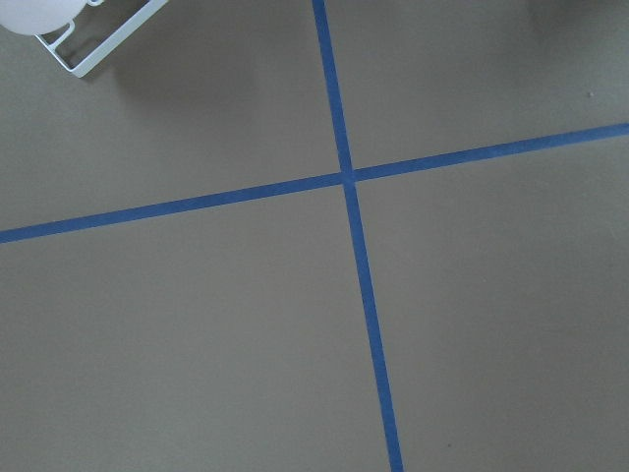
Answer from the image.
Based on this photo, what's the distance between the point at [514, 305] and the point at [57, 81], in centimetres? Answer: 41.4
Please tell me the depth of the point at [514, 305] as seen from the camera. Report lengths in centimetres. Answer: 36.8
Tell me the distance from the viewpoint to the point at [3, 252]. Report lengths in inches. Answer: 14.7
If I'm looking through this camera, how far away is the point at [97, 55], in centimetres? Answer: 36.6
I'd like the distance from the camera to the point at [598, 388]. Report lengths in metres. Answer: 0.366
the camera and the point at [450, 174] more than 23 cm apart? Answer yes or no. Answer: yes
